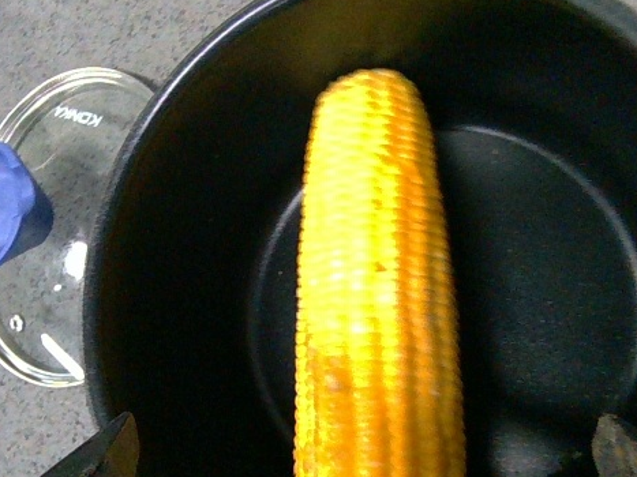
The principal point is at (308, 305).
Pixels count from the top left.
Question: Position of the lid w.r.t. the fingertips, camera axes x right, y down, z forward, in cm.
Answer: (-13.4, -7.2, 13.9)

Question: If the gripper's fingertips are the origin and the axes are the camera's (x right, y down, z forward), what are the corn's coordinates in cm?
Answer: (1.2, 2.3, 4.9)

